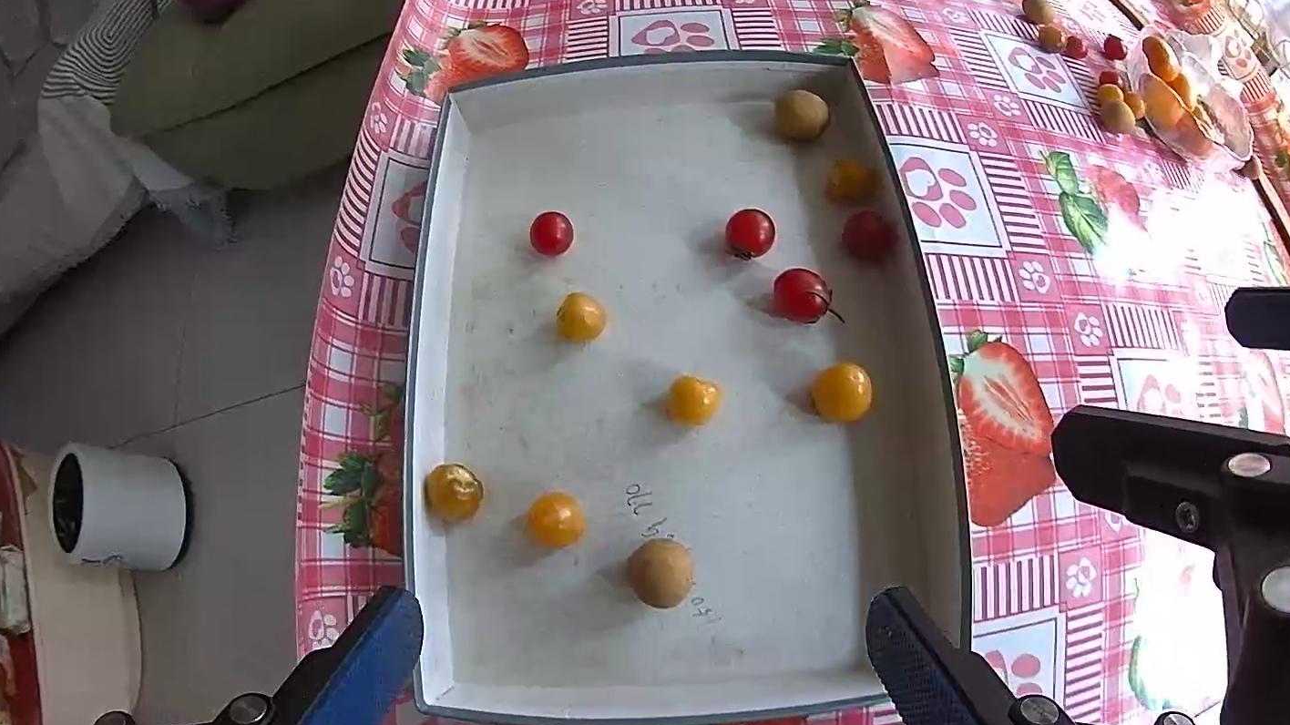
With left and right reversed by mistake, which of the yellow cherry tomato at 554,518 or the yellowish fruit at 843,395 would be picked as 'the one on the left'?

The yellowish fruit.

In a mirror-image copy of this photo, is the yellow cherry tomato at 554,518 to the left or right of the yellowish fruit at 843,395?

Right.

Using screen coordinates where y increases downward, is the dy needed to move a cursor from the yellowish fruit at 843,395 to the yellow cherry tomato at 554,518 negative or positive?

Positive.

